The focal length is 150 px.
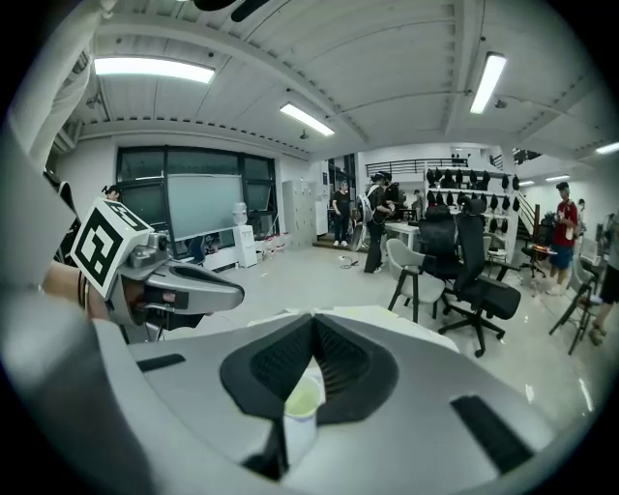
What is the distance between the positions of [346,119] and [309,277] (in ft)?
9.85

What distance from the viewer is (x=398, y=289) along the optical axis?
100.8 centimetres

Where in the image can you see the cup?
(301,407)

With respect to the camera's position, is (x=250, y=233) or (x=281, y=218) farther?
(x=281, y=218)

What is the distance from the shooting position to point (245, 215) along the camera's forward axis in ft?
8.92

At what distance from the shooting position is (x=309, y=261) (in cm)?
301.0

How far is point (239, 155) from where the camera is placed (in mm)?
2944

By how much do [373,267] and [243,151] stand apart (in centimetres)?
374.9

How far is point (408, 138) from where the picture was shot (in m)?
2.57

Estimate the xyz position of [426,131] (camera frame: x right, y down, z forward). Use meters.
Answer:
(2.495, -2.508, 2.262)

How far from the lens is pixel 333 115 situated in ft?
6.51

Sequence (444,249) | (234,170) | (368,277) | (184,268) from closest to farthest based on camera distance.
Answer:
(184,268) < (444,249) < (368,277) < (234,170)

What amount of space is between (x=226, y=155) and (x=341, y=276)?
358.7cm

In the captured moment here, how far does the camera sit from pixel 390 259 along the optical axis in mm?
1102

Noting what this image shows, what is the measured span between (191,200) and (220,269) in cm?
149.1

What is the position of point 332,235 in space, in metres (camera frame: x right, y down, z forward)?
(0.580, -0.255, 4.569)

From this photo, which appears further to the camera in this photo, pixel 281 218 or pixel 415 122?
pixel 281 218

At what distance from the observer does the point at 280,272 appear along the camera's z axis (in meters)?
2.59
